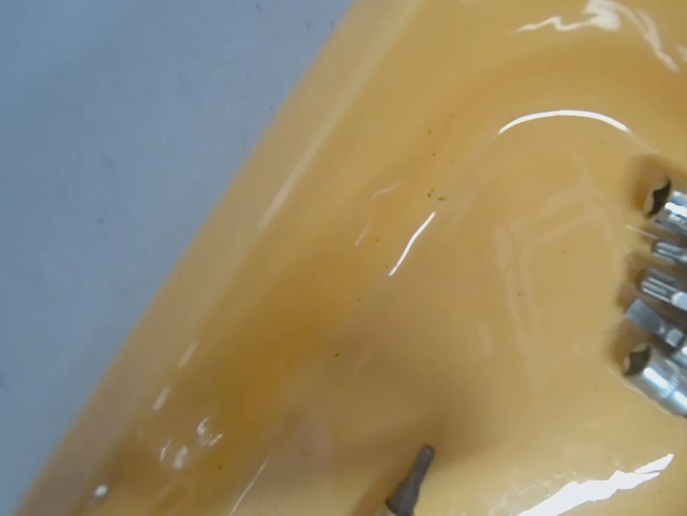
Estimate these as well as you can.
- what depth is the surface at (x=295, y=356) at
In mm, please. Use a full sentence.
- From the look of it, the surface at (x=295, y=356) is 121 mm from the camera.
- what depth is the surface at (x=336, y=245) at
In mm, please. Use a full sentence.
- From the look of it, the surface at (x=336, y=245) is 118 mm from the camera.
- what depth is the surface at (x=658, y=395) at
In mm, please. Use a full sentence.
- From the look of it, the surface at (x=658, y=395) is 105 mm from the camera.
- what depth is the surface at (x=292, y=19) at
In mm, please. Use a full sentence.
- From the look of it, the surface at (x=292, y=19) is 120 mm from the camera.
- what depth is the surface at (x=498, y=422) at
In mm, please. Use a full sentence.
- From the look of it, the surface at (x=498, y=422) is 116 mm from the camera.
